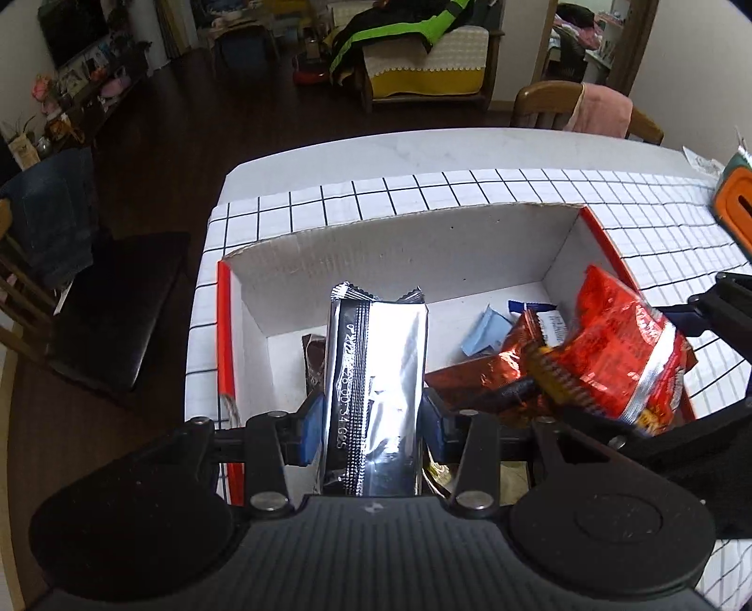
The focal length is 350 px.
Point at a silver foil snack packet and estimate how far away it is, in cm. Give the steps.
Location: (374, 338)
Edge pixels: (324, 388), (422, 392)
Span in the image = √((422 - 324)² + (392 - 388)²) = 98 px
Physical span ≈ 4.0 cm
Distance from the camera = focal length × physical span / span in the image = 350 × 4.0 / 98 = 14.3 cm
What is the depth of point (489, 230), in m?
0.250
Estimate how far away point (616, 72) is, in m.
1.749
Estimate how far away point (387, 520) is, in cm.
5.6
